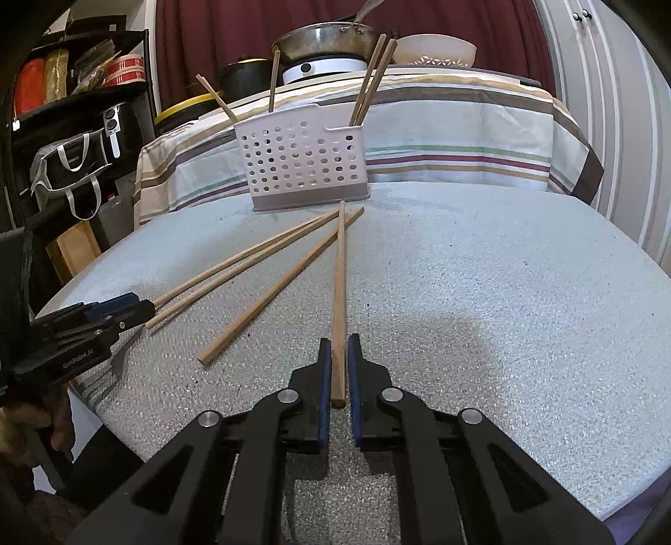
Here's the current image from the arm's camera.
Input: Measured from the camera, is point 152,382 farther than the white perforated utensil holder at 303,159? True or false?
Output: false
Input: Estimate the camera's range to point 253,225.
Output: 314 mm
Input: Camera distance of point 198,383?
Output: 121 mm
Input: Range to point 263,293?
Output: 184 mm
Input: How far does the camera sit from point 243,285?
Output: 197 mm
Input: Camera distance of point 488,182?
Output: 438 mm
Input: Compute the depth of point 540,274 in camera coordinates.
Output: 152 mm
